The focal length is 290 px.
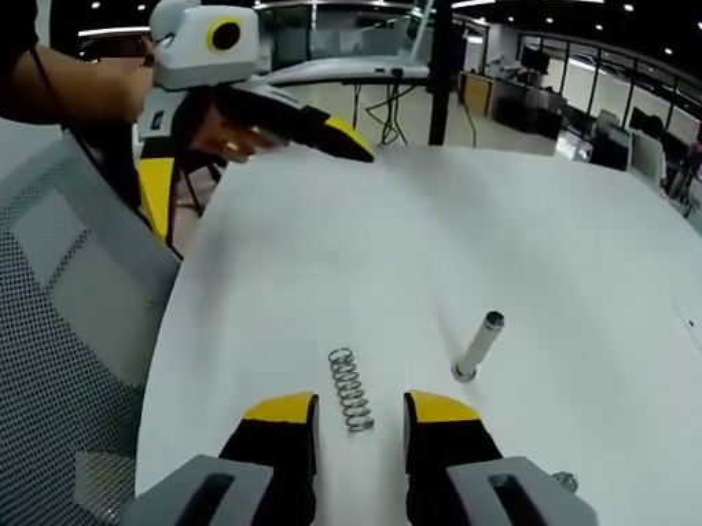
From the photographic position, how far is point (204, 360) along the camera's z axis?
0.18m

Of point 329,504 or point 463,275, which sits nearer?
point 329,504

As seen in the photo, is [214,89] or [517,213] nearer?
[214,89]

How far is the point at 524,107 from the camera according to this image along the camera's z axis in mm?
3685

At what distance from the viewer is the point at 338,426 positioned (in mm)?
148

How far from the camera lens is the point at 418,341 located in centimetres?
19.4

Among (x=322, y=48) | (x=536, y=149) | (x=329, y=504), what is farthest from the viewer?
(x=322, y=48)

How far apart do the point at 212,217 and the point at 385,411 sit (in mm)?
286

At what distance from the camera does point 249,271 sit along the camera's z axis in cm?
24.6

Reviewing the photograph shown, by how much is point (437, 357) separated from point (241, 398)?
13.1 cm

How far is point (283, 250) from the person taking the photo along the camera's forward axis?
0.27 m

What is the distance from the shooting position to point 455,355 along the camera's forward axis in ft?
0.60

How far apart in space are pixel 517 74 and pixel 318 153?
529.1cm

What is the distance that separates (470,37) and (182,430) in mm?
6679

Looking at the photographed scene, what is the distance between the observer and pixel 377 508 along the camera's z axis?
11.0 cm

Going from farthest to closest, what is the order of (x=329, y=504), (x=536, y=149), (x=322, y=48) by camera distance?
1. (x=322, y=48)
2. (x=536, y=149)
3. (x=329, y=504)

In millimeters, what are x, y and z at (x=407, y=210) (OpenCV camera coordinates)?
(65, -60, 327)

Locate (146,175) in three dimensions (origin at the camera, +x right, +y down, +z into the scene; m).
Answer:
(-0.100, -0.044, 0.112)

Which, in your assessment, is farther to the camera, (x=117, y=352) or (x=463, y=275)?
(x=463, y=275)

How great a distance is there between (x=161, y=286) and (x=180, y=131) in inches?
5.71

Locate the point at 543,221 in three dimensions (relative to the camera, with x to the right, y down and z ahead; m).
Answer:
(0.255, -0.056, 0.323)

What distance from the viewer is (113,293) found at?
6.76 inches

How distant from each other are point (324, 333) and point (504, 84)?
5177 mm
